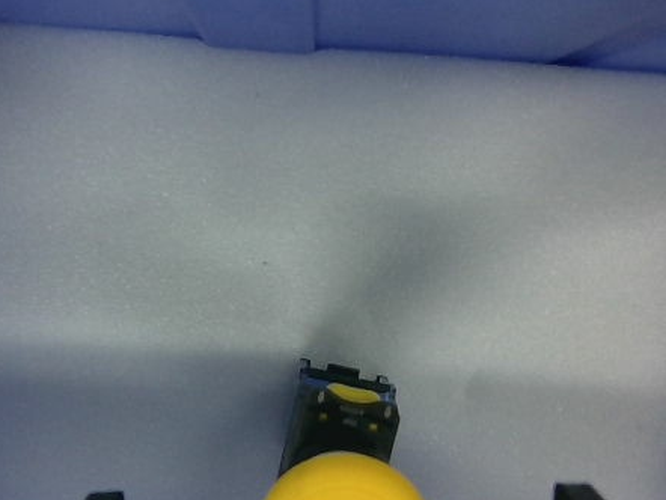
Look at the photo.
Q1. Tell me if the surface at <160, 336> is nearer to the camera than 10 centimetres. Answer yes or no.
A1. no

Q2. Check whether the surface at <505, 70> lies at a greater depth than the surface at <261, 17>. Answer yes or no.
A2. yes

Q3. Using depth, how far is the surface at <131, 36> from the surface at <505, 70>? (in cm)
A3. 11.3

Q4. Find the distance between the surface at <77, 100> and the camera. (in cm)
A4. 21.0

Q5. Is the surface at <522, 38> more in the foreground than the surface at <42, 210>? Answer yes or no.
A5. yes

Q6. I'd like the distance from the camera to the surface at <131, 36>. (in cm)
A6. 20.8

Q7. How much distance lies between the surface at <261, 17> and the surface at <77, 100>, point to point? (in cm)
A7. 7.6

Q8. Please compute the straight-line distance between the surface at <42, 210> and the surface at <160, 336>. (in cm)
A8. 5.4

